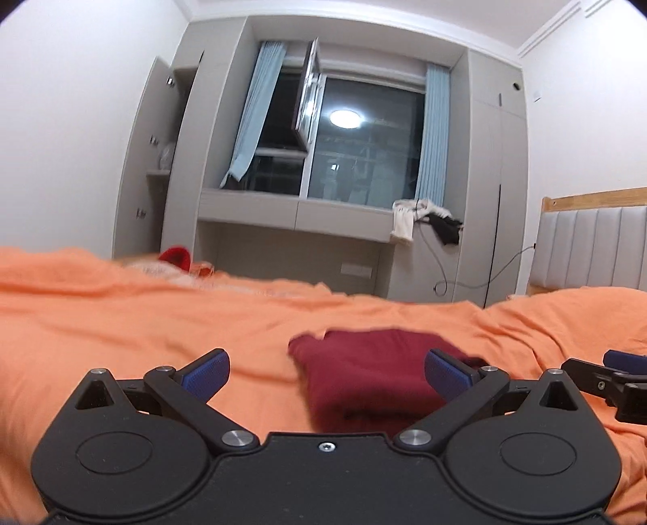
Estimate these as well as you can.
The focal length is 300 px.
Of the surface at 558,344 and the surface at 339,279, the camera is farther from the surface at 339,279.
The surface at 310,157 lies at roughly 2.5 m from the camera.
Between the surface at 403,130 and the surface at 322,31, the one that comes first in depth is the surface at 322,31.
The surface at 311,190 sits 2.7 m from the camera.
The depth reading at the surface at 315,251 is 2.5 m.
